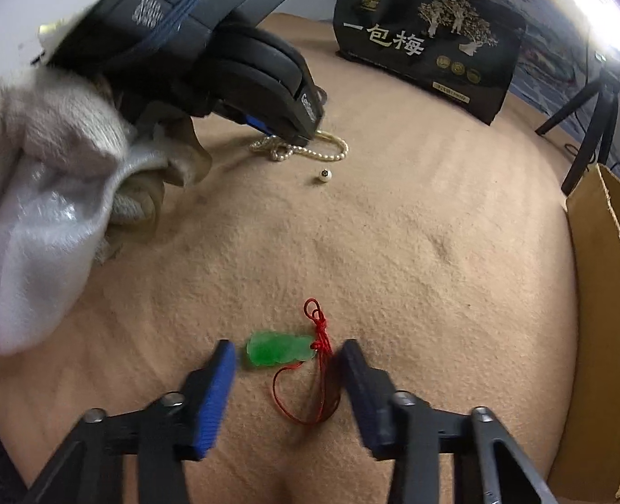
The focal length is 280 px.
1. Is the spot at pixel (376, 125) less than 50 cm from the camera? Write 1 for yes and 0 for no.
1
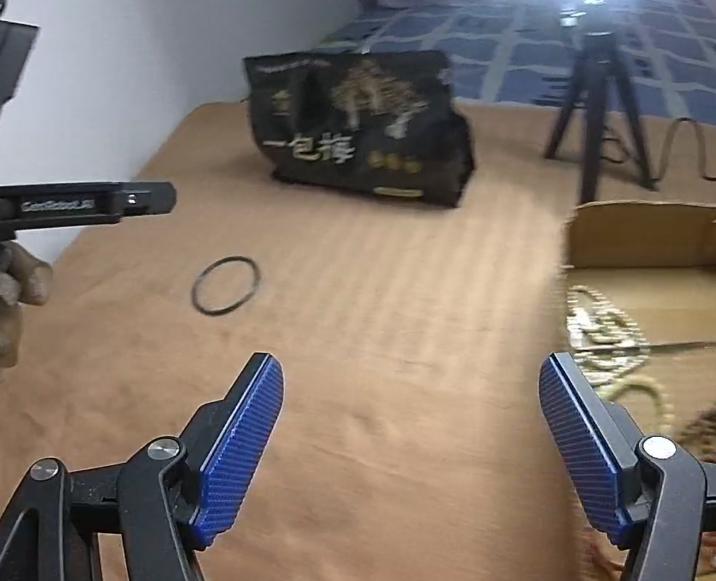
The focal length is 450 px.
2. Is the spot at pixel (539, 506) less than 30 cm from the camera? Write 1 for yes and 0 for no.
1
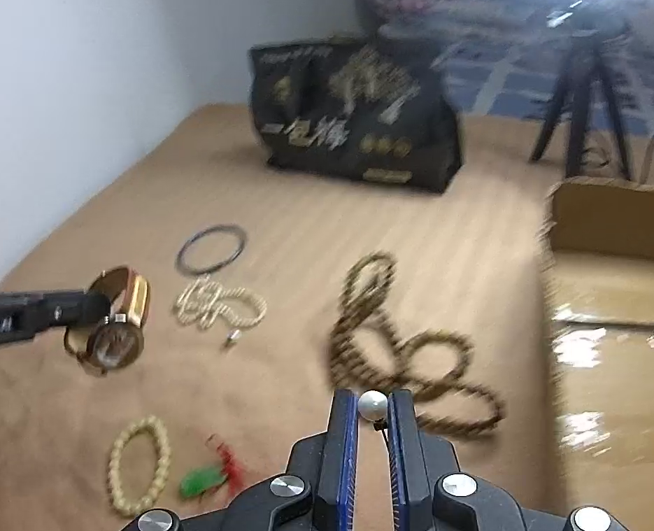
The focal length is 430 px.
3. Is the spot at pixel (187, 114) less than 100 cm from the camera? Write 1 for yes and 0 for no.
1
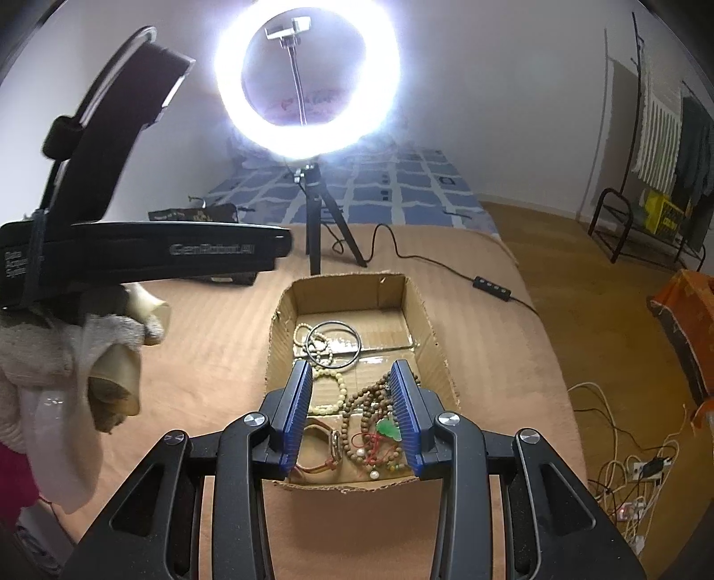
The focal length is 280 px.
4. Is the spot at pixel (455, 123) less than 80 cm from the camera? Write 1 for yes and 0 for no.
0
